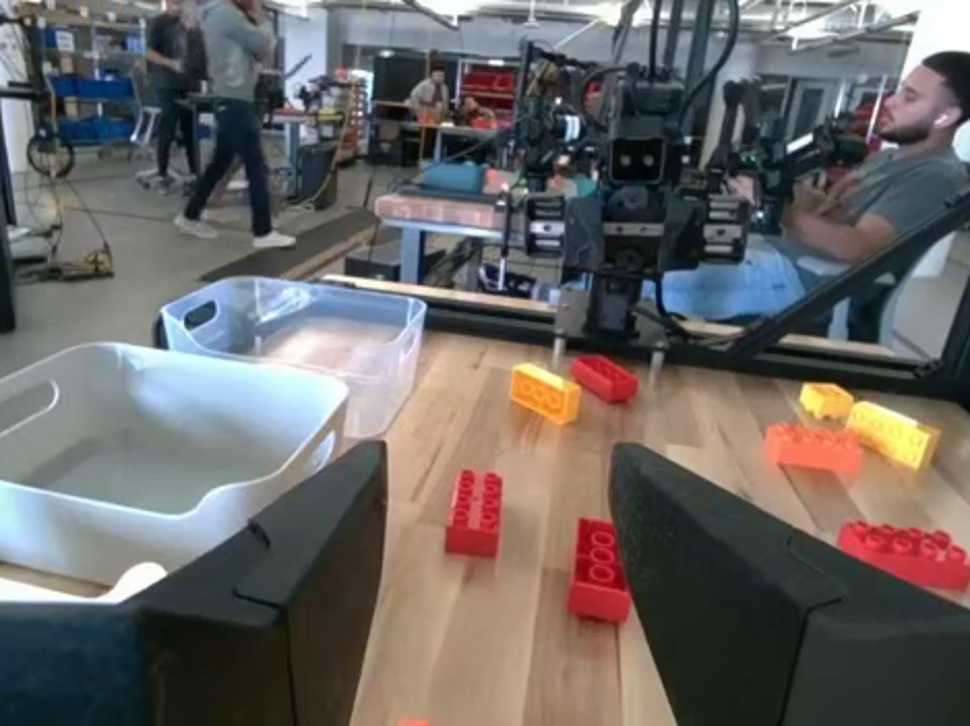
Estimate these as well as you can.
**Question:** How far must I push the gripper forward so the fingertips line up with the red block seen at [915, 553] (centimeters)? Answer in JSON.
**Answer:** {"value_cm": 23.9}

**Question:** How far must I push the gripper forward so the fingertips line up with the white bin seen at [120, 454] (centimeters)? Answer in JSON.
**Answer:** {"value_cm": 31.4}

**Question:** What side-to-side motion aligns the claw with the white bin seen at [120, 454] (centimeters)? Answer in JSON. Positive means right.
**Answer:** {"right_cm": -23.9}

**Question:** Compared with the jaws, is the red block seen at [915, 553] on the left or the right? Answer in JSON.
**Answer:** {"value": "right"}

